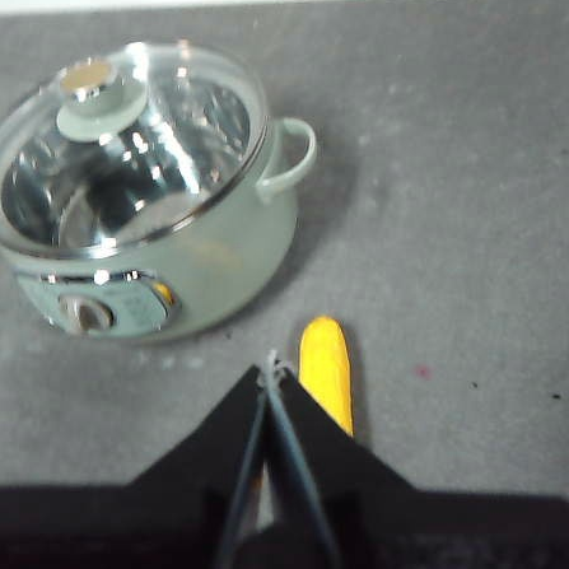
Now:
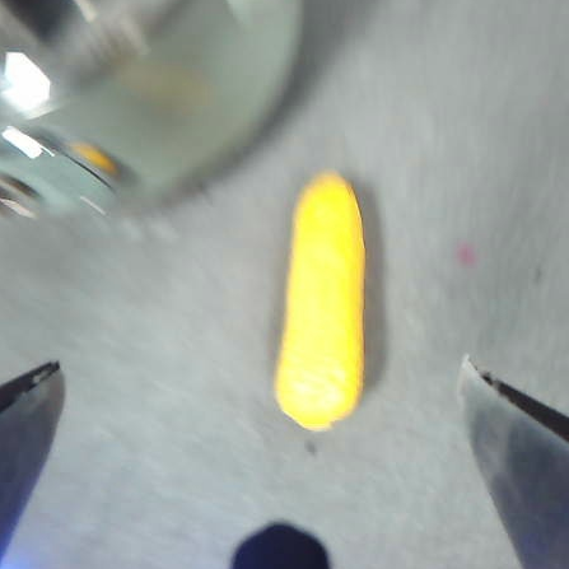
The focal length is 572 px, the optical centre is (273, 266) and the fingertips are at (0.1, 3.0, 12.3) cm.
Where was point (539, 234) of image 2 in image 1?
[472, 358]
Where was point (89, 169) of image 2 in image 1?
[155, 294]
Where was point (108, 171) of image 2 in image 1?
[167, 299]
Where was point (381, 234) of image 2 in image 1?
[361, 360]
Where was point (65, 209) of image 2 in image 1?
[129, 329]
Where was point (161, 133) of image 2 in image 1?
[205, 276]
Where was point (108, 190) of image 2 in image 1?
[163, 314]
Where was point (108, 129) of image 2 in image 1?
[169, 271]
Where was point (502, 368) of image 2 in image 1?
[458, 451]
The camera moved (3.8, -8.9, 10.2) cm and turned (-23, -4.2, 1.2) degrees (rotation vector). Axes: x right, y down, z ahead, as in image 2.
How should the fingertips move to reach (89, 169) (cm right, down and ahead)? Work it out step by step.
Match in image 1: (155, 294)
Lens distortion: small
With the camera's turn undone = (155, 294) rotated by (23, 4.2, -1.2) degrees = (191, 59)
Parallax in y = 59 − 169 = -110 px
Pixels from centre = 59 − 266 = -207 px
Depth = (focal length × move down − pixels from centre × move ahead) ÷ parallax = (572 × (-8.9) − (-207) × 10.2) ÷ (-110) = (-5090.8 − (-2111.4)) ÷ (-110) = -2979.4 ÷ (-110) = 27.1 cm
Right of the camera = (x − centre x) × depth ÷ focal length = (89 − 273) × 27.1 ÷ 572 = -8.7 cm
Down from the camera = (y − centre y) × depth ÷ focal length = (169 − 266) × 27.1 ÷ 572 = -4.6 cm
From the fingertips = (right, down, depth) − fingertips = (-8.7, -4.6, 27.1) − (0.1, 3.0, 12.3) = (-8.8, -7.6, 14.8) cm
Between the fingers? no
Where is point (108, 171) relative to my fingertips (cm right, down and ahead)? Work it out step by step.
Match in image 1: (167, 299)
Lens distortion: small
With the camera's turn undone = (167, 299) rotated by (23, 4.2, -1.2) degrees = (204, 64)
Parallax in y = 64 − 171 = -107 px
Pixels from centre = 64 − 266 = -202 px
Depth = (focal length × move down − pixels from centre × move ahead) ÷ parallax = (572 × (-8.9) − (-202) × 10.2) ÷ (-107) = (-5090.8 − (-2060.4)) ÷ (-107) = -3030.4 ÷ (-107) = 28.3 cm
Right of the camera = (x − centre x) × depth ÷ focal length = (108 − 273) × 28.3 ÷ 572 = -8.2 cm
Down from the camera = (y − centre y) × depth ÷ focal length = (171 − 266) × 28.3 ÷ 572 = -4.7 cm
From the fingertips = (right, down, depth) − fingertips = (-8.2, -4.7, 28.3) − (0.1, 3.0, 12.3) = (-8.3, -7.7, 16.0) cm
Between the fingers? no
